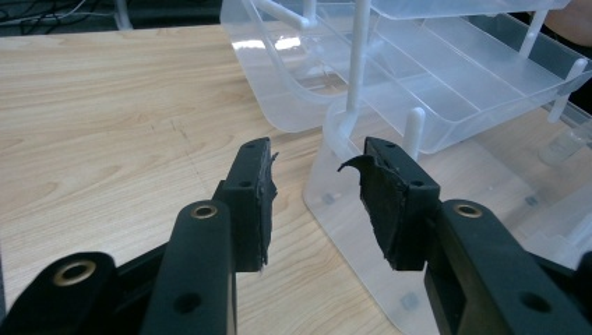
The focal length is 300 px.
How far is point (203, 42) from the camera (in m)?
0.455
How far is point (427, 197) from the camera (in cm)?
7.9
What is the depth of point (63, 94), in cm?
32.8
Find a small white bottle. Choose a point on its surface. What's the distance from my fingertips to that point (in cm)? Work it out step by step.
Where the fingertips would meet: at (309, 154), depth: about 10.8 cm
Small white bottle: at (574, 137), depth: about 35.8 cm
Ahead = object depth - fingertip depth = 35.8 - 10.8 = 25.0 cm
Right of the fingertips: about 32.7 cm
Down from the fingertips: about -3.1 cm
Distance = sqrt(ahead^2 + right^2 + down^2) = sqrt(25.0^2 + 32.7^2 + (-3.1)^2) = 41.3 cm
